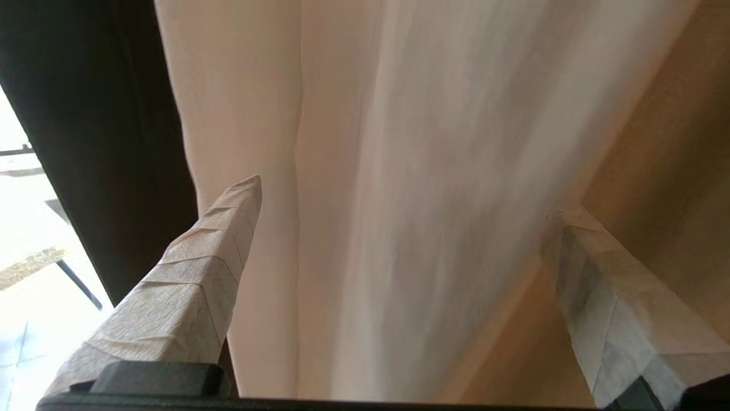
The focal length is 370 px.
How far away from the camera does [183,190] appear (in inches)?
14.86

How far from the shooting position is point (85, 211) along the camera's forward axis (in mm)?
348

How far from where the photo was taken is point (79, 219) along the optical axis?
0.349 m

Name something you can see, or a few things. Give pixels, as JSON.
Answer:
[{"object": "curtains", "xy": [400, 200]}]

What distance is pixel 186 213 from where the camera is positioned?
1.278 feet
